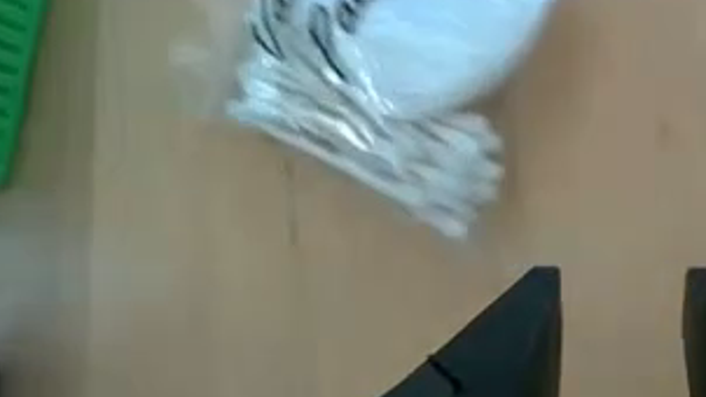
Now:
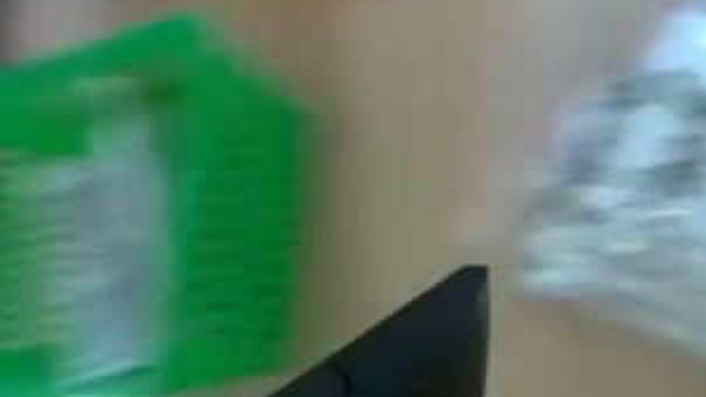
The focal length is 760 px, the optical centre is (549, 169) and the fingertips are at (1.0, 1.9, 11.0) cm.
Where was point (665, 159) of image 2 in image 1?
out of view
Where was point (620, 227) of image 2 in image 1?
[307, 63]
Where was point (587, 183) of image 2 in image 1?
[283, 18]
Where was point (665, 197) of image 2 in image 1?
[341, 34]
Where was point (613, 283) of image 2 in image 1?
[300, 117]
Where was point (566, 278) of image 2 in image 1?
[261, 110]
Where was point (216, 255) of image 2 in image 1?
out of view
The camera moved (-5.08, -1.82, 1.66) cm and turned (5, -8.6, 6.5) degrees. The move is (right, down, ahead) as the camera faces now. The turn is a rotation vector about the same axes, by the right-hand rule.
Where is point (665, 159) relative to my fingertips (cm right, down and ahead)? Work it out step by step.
Same point in image 1: out of view, so can't triangulate
Estimated depth ≈ 17.2 cm
Right of the camera = (x - centre x) * depth / focal length = (665 - 549) * 17.2 / 760 = 2.6 cm
Down from the camera = (y - centre y) * depth / focal length = (159 - 169) * 17.2 / 760 = -0.2 cm
From the fingertips = (right, down, depth) - fingertips = (2.6, -0.2, 17.2) - (1.0, 1.9, 11.0) = (1.6, -2.1, 6.2) cm
If I closed now, would that point be between the fingertips? no
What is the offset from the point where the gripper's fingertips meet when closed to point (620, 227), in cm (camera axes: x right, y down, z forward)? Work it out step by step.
Same point in image 1: (307, 63)
Lens distortion: small
Without the rotation = (307, 63) rotated by (-5, 8.6, -6.5) degrees = (423, 153)
Disparity in x = 423 - 620 = -197 px
Pixels from centre = 423 - 549 = -126 px
Depth = (focal length * move right - pixels from centre * move ahead) / disparity = (760 * (-5.08) - (-126) * 1.66) / (-197) = (-3860.8 - (-209.16)) / (-197) = -3651.64 / (-197) = 18.5 cm
Right of the camera = (x - centre x) * depth / focal length = (620 - 549) * 18.5 / 760 = 1.7 cm
Down from the camera = (y - centre y) * depth / focal length = (227 - 169) * 18.5 / 760 = 1.4 cm
From the fingertips = (right, down, depth) - fingertips = (1.7, 1.4, 18.5) - (1.0, 1.9, 11.0) = (0.7, -0.5, 7.5) cm
If I closed now, would that point be between the fingertips? no
